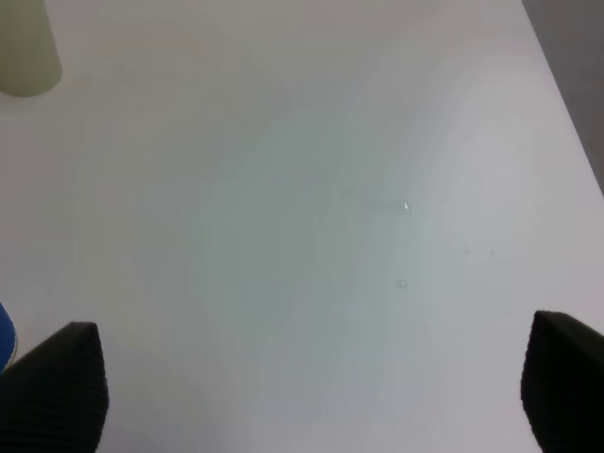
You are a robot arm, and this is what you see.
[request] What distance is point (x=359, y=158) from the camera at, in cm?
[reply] About 46.8 centimetres from the camera.
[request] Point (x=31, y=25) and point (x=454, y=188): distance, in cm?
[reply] It comes to 34.3 centimetres.
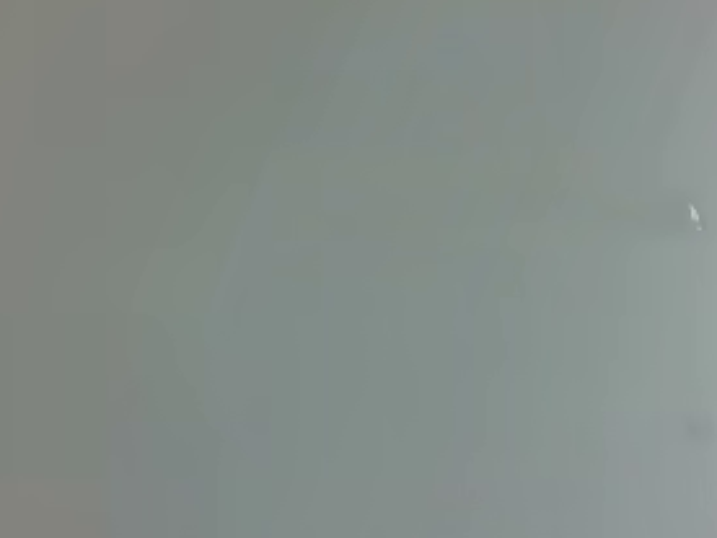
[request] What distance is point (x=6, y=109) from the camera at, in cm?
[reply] About 45.9 centimetres from the camera.
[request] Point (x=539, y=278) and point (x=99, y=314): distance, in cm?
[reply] It comes to 11.7 centimetres.
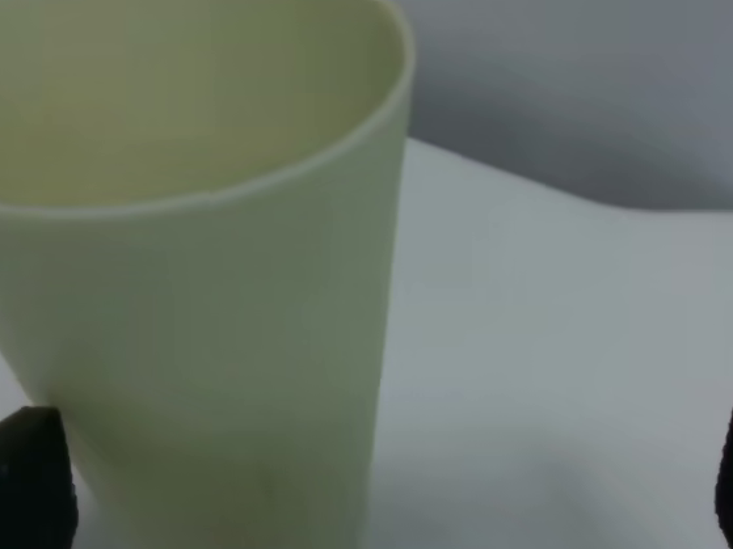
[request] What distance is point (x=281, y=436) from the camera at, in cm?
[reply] About 12.9 centimetres from the camera.
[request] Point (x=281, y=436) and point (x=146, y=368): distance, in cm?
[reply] It comes to 3.1 centimetres.
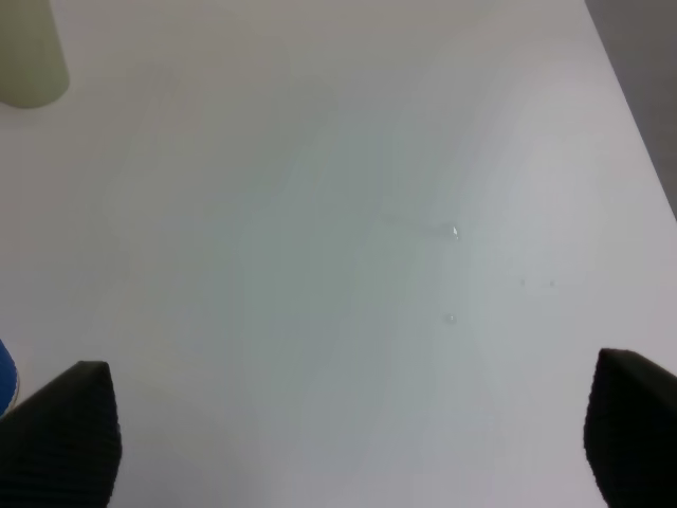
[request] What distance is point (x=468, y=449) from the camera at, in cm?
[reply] About 34.9 centimetres from the camera.
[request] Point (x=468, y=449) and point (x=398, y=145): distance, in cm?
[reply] It comes to 23.4 centimetres.
